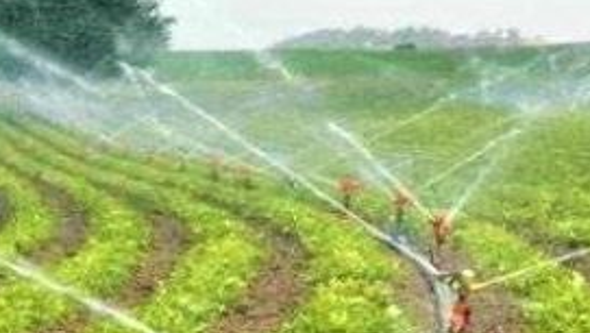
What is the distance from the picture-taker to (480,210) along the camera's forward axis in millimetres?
34591

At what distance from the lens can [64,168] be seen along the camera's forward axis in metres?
54.1

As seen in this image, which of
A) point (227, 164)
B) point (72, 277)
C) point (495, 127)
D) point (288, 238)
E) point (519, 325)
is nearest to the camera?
point (519, 325)

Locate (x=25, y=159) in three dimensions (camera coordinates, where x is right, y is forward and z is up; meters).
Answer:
(-10.51, 58.96, 0.25)

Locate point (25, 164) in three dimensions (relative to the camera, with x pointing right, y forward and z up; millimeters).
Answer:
(-10033, 56258, 77)

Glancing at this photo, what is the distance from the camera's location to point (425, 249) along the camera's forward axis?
28.1 m

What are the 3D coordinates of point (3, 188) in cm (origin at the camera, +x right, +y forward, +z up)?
(-873, 4527, -65)

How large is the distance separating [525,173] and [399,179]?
12.6 ft

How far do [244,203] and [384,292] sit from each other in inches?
620

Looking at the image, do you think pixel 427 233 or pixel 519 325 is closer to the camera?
pixel 519 325

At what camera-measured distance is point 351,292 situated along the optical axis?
21125mm

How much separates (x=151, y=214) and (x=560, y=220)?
10494 millimetres

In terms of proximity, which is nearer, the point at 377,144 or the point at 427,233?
the point at 427,233

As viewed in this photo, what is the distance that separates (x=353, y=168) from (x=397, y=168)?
68.8 inches

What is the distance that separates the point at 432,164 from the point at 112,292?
90.1 feet

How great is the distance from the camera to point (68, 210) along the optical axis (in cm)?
3827

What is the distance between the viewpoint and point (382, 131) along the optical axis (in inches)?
2674

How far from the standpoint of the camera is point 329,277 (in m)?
23.3

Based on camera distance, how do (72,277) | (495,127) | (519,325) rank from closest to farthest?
(519,325) → (72,277) → (495,127)

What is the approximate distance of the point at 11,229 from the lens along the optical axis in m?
32.3

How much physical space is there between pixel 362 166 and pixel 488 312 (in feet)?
95.3

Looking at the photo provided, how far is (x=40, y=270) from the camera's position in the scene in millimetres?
25923

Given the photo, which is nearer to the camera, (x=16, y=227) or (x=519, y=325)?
(x=519, y=325)
